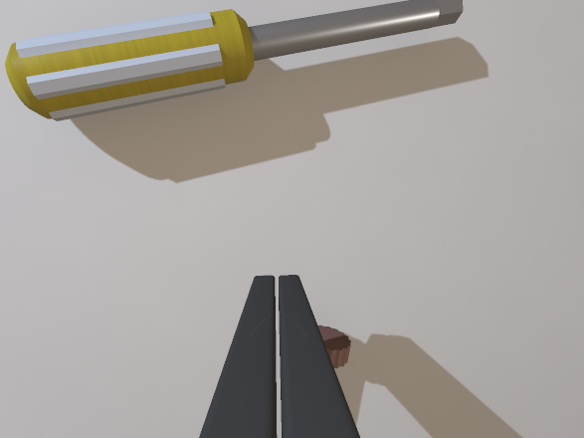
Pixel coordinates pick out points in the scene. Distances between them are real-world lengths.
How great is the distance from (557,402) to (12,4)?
28.9cm

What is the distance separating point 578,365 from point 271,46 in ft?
0.73

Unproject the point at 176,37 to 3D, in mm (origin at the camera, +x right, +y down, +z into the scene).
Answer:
(-31, -48, 89)

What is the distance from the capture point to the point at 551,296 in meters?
0.17

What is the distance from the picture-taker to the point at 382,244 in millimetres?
139

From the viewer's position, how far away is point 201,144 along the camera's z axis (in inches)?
4.49

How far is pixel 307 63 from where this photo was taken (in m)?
0.12

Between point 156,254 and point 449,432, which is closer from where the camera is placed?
point 156,254

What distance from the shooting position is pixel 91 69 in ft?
0.28

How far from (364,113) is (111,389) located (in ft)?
0.45

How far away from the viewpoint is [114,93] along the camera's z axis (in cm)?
9.0

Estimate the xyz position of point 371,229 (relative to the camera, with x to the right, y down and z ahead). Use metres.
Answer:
(0.032, 0.004, 0.136)

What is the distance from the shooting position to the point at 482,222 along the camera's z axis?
0.492 ft

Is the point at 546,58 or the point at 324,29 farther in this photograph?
the point at 546,58

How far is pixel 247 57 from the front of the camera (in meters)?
0.10

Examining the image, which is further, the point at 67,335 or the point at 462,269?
the point at 462,269

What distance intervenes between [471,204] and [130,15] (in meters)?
0.14

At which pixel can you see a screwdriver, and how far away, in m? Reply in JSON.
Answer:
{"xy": [189, 54], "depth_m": 0.090}
